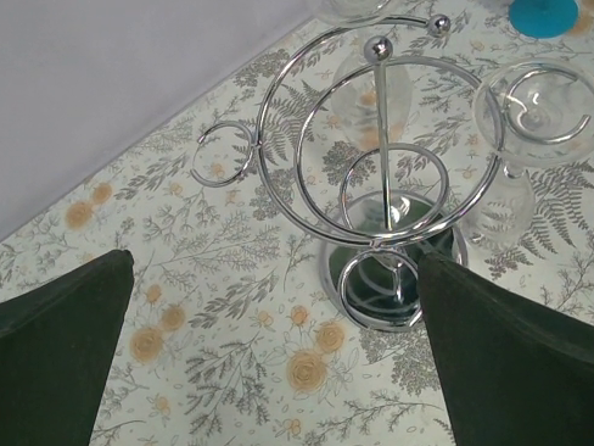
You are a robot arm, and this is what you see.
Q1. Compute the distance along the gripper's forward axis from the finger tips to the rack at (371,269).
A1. roughly 16.7 centimeters

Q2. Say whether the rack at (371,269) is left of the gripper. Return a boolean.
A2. false

